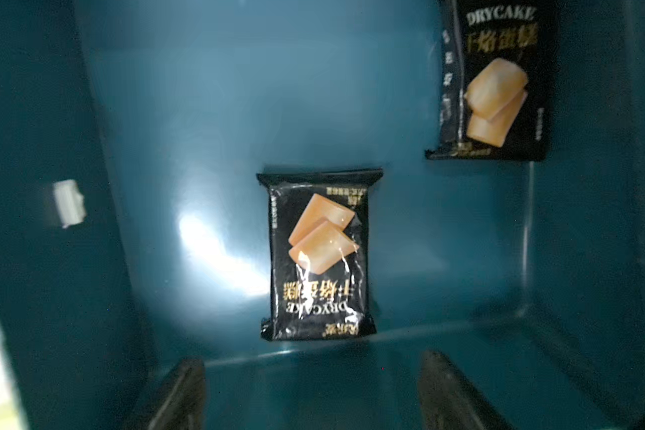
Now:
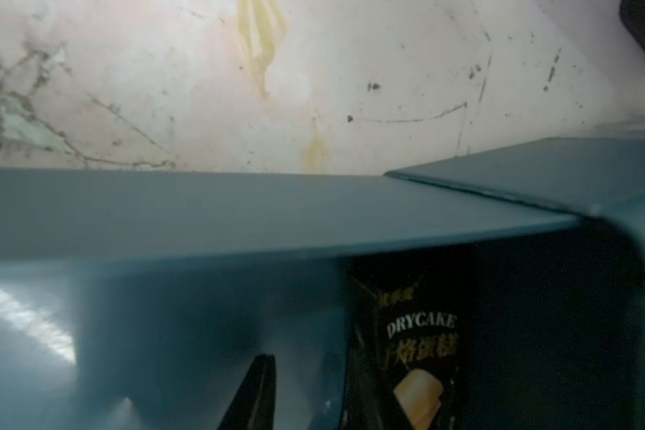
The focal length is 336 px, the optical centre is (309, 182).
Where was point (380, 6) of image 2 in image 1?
out of view
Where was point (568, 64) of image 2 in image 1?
out of view
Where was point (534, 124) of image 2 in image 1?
out of view
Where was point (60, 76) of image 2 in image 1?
out of view
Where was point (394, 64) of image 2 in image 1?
out of view
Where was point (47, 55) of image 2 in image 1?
out of view
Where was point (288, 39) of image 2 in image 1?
out of view
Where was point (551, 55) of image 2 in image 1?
out of view
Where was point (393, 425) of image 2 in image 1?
on the gripper
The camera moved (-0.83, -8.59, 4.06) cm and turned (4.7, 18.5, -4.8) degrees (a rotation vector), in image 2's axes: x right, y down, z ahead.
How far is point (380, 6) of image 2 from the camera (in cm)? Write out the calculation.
Same point in image 1: out of view, so can't triangulate
Depth by eye ≈ 11.2 cm
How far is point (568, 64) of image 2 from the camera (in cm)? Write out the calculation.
Same point in image 1: out of view, so can't triangulate
Depth by eye ≈ 15.5 cm
